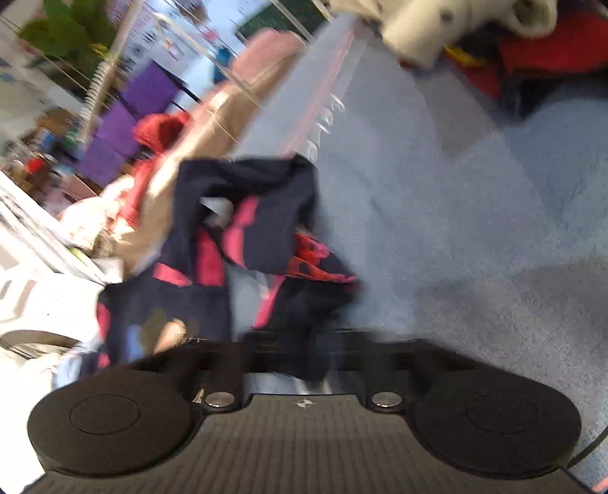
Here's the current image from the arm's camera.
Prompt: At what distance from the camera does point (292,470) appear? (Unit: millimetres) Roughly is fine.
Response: 39

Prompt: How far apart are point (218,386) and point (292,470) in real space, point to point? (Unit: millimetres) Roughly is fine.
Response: 30

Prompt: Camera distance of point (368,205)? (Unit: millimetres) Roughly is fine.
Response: 194

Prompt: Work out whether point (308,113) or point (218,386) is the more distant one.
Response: point (308,113)

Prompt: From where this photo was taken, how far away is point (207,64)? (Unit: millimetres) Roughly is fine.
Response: 2291

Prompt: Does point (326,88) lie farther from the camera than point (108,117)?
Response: No.

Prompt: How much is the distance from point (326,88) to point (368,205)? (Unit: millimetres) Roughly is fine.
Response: 171

